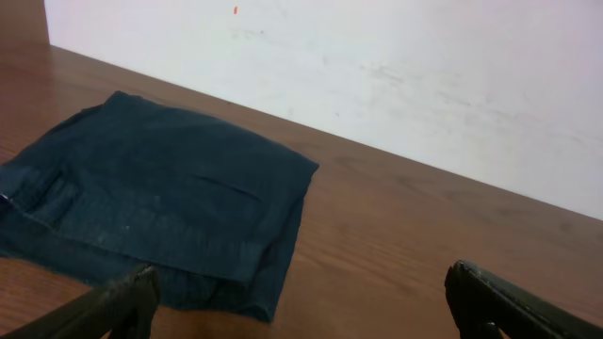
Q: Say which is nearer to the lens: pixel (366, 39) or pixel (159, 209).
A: pixel (159, 209)
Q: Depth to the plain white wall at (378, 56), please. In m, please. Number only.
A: 0.518
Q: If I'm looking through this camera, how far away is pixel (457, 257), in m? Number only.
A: 0.394
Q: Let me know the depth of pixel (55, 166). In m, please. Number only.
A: 0.256
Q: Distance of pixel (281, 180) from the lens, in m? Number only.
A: 0.351
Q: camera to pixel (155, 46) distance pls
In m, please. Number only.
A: 0.545
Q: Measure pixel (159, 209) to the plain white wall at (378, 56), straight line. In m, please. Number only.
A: 0.422
